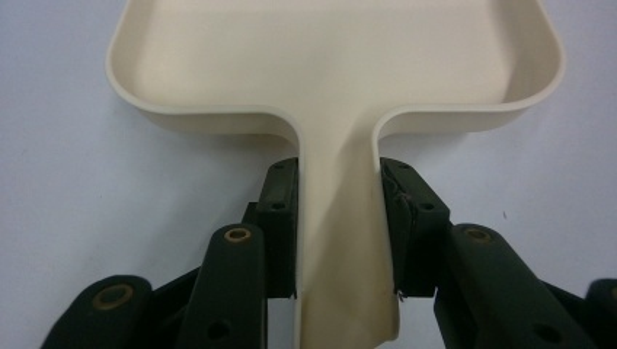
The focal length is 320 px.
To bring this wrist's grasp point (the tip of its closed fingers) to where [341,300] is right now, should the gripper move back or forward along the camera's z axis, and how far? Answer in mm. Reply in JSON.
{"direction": "back", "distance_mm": 28}

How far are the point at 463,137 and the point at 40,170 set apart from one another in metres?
0.205

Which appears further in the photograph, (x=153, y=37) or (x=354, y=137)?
(x=153, y=37)

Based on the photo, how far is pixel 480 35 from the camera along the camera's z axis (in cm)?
13.1

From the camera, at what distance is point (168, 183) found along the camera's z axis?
0.149 meters

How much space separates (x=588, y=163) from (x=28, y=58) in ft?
0.928

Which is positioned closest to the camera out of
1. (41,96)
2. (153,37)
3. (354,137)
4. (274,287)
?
(274,287)

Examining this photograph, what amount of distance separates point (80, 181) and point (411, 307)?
164 millimetres

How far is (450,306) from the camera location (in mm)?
67

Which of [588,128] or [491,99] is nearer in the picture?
[491,99]

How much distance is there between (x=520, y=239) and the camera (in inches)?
5.49

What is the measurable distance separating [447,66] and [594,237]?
0.101 meters

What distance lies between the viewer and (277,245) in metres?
0.074

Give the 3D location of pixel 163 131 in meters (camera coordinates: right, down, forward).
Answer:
(-0.071, -0.021, 0.154)

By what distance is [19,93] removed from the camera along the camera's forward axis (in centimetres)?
16.2

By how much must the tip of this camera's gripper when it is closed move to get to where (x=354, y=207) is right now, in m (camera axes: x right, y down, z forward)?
(0.005, 0.003, -0.016)

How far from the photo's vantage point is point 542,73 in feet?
0.345

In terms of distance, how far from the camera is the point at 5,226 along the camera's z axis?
0.149 meters

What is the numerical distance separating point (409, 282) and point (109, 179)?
0.144m

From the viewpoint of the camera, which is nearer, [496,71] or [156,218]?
[496,71]

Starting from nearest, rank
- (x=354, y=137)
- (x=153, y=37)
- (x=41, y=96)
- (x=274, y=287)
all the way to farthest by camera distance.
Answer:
(x=274, y=287)
(x=354, y=137)
(x=153, y=37)
(x=41, y=96)

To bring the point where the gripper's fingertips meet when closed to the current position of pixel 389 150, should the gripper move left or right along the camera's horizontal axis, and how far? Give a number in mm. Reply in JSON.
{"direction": "right", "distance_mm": 27}

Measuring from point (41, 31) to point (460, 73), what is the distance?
0.693 ft

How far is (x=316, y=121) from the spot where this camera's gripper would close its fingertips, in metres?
0.028

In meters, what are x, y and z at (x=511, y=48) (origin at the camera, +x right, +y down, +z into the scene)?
(0.080, -0.050, 0.124)

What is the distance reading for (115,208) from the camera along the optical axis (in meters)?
0.148

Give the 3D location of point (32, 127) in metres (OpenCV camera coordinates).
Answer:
(-0.138, -0.024, 0.157)
